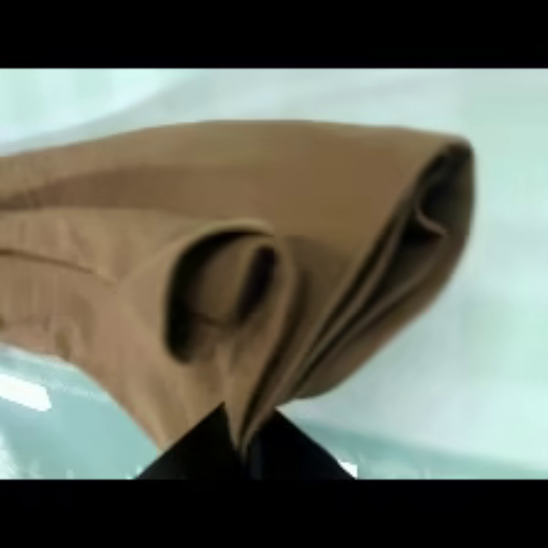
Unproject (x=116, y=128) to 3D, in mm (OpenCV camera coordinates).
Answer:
(-72, -105, 334)

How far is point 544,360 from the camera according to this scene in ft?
0.72

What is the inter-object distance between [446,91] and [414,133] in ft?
0.06

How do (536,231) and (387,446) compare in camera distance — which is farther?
(387,446)

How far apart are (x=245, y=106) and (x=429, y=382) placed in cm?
15.5

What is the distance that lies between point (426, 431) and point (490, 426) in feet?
0.10

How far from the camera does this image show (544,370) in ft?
0.72

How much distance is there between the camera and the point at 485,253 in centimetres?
21.6

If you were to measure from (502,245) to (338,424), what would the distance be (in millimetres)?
134

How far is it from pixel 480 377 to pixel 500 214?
2.84 inches

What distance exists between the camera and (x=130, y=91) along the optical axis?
316 mm

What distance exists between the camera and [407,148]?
0.700 feet

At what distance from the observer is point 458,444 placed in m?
0.26

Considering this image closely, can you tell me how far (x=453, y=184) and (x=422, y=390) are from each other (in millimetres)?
98

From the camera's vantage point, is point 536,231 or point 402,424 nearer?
point 536,231

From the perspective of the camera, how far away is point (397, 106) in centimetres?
21.8

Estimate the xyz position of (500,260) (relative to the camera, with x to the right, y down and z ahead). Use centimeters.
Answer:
(9.9, -1.7, 21.3)

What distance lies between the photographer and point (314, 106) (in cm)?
24.2

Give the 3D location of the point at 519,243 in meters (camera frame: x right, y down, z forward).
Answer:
(0.103, -0.022, 0.206)

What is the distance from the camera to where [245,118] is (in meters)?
0.27
